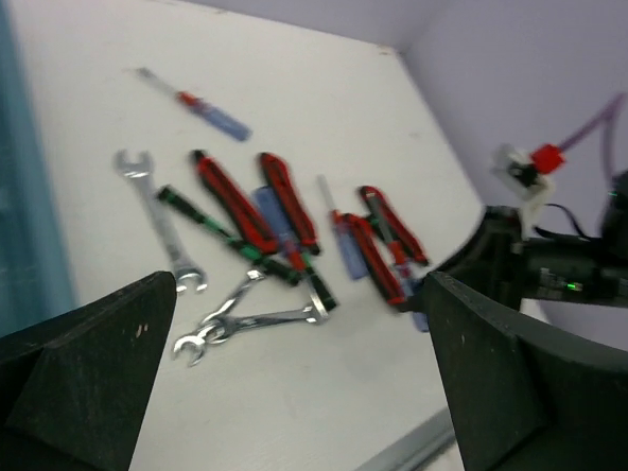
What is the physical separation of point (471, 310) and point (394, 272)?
1.639 ft

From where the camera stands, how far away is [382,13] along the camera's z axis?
84.5 cm

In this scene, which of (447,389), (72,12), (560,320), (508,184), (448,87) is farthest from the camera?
(448,87)

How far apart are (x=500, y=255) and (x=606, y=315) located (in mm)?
543

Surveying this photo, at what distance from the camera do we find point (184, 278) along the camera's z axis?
42.6 cm

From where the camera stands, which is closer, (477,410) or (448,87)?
(477,410)

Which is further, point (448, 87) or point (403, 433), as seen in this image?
point (448, 87)

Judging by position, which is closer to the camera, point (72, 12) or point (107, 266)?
point (107, 266)

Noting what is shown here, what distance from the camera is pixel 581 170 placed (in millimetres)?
731

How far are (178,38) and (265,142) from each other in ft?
0.624

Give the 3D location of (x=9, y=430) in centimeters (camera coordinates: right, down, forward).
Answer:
(-5.2, 3.3, 7.0)

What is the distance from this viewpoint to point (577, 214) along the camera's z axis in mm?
742

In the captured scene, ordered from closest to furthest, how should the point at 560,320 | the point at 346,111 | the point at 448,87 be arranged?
the point at 346,111
the point at 560,320
the point at 448,87

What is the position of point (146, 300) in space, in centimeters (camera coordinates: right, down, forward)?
(-5.1, 2.0, 12.6)

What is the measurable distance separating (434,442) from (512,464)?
48.0 centimetres

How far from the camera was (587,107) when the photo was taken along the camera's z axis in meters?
0.713

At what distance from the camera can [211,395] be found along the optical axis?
393 mm

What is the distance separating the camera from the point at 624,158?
2.240 ft

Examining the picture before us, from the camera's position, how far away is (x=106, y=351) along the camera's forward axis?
0.335ft

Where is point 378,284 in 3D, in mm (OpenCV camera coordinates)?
(87, 67, 561)

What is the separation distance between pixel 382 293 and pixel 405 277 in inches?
2.47

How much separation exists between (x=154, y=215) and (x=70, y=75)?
0.190 m

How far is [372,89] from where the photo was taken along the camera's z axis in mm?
799
